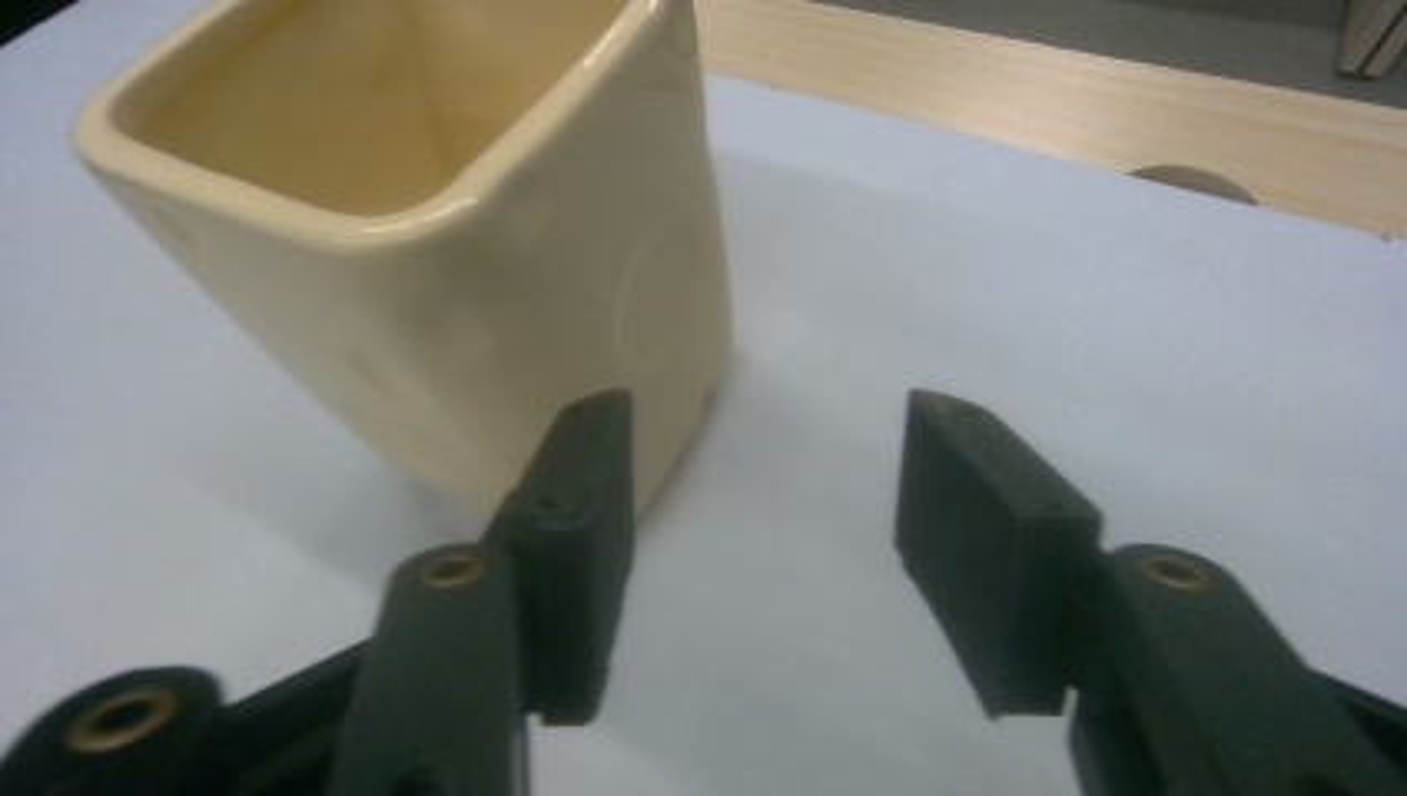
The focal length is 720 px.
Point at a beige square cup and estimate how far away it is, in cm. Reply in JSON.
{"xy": [413, 170], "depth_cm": 17.4}
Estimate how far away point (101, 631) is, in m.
0.188
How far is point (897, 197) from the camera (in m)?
0.245
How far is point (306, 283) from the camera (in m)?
0.104
